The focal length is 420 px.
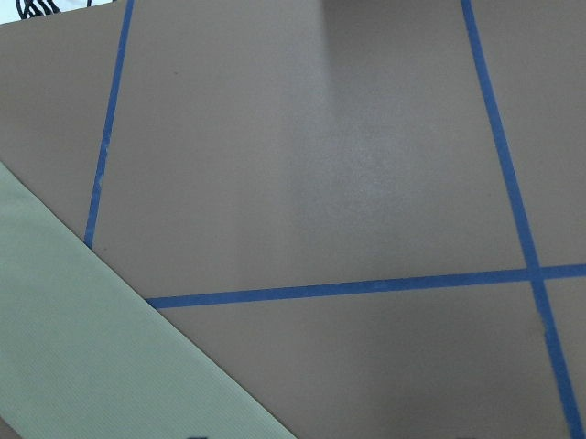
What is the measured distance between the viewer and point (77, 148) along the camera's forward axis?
454mm

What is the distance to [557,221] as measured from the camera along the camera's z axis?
325 mm

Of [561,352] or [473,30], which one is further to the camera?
[473,30]

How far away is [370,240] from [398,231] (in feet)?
0.079

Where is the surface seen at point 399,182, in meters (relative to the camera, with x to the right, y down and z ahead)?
(0.091, -0.031, 0.364)

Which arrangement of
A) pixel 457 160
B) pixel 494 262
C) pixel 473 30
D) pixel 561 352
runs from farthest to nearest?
1. pixel 473 30
2. pixel 457 160
3. pixel 494 262
4. pixel 561 352

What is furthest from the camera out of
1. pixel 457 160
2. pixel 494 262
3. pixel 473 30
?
pixel 473 30

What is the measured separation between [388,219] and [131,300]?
234mm

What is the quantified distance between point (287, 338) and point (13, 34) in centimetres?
54.6

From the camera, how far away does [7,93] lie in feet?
1.680

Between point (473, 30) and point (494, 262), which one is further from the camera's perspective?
point (473, 30)

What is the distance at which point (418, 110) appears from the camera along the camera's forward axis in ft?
1.270

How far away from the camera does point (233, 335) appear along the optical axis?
0.342 m

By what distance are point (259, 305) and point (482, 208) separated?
0.197 m

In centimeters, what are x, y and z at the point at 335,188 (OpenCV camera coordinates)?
(3.7, -2.6, 37.4)

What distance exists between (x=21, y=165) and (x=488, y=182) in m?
0.472

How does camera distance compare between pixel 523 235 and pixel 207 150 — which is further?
pixel 207 150

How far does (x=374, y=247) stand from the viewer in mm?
346

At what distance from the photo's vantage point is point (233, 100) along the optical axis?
43.6 cm

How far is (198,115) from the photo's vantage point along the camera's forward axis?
43.8 centimetres

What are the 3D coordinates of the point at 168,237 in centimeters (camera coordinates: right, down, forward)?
(-11.6, 1.8, 38.9)

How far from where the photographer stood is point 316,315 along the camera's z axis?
13.17 inches

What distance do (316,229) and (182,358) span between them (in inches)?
5.99
